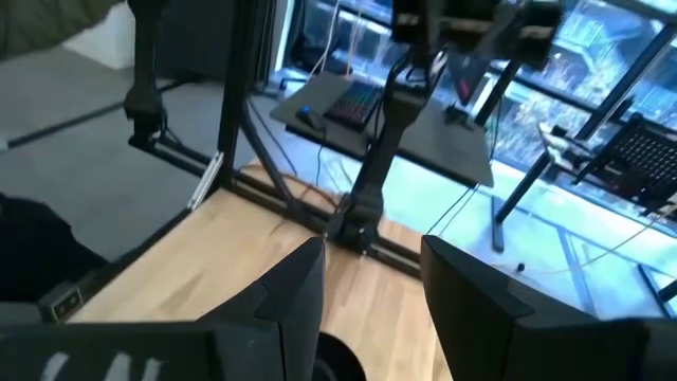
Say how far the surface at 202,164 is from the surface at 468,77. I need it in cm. 84.9 cm.
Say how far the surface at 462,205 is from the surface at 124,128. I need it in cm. 262.9 cm.
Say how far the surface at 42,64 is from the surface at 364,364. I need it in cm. 322.9 cm.
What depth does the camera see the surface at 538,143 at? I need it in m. 3.503 m.
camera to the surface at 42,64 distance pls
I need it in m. 2.532 m.
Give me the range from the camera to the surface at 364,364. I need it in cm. 64.8 cm.
